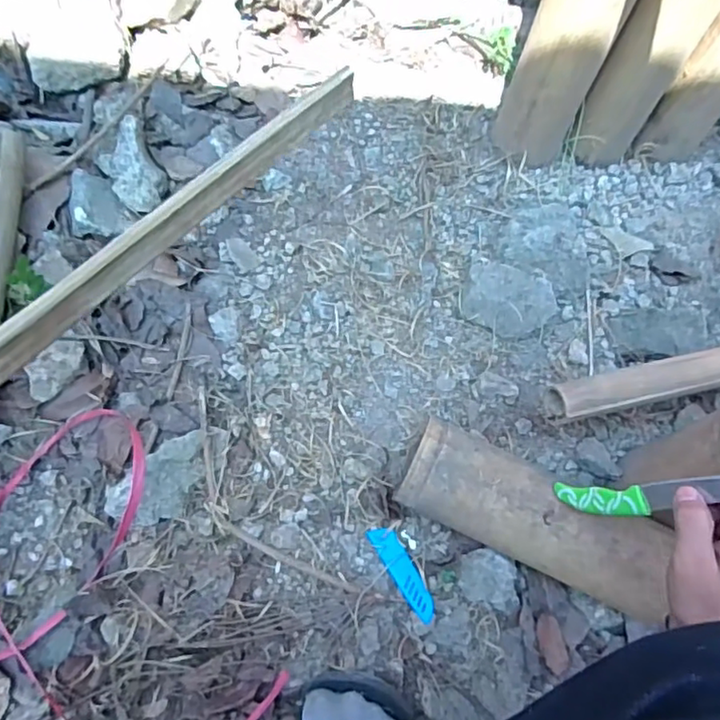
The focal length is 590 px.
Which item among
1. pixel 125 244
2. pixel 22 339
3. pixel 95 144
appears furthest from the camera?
pixel 95 144

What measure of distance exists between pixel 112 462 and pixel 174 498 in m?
0.08

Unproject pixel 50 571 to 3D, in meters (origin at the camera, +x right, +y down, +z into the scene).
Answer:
(-0.299, 0.204, 0.554)

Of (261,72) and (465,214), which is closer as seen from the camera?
(465,214)

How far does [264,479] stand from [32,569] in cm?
23.6

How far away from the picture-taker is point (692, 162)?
0.81m

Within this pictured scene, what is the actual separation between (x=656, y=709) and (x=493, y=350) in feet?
1.53

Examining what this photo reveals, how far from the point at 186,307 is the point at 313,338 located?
15.1 cm

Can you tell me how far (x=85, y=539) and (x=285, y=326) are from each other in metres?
0.30

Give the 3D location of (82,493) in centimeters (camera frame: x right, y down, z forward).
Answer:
(-28.2, 13.6, 58.8)

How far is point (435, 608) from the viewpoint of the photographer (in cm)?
56.8

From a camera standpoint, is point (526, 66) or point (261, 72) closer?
point (526, 66)

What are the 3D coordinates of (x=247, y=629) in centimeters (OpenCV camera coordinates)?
(-10.6, 25.5, 54.4)

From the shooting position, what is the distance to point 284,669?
1.749 feet

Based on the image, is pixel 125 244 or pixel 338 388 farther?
pixel 338 388

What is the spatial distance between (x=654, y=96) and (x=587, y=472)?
0.44 m

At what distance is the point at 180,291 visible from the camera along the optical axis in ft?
2.25

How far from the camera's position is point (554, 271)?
689mm

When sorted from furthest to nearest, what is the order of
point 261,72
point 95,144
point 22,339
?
point 261,72 > point 95,144 > point 22,339

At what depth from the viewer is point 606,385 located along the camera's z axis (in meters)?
0.55

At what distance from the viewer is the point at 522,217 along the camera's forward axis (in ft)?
2.37

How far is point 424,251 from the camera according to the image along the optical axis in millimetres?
718

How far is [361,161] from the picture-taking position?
772 millimetres
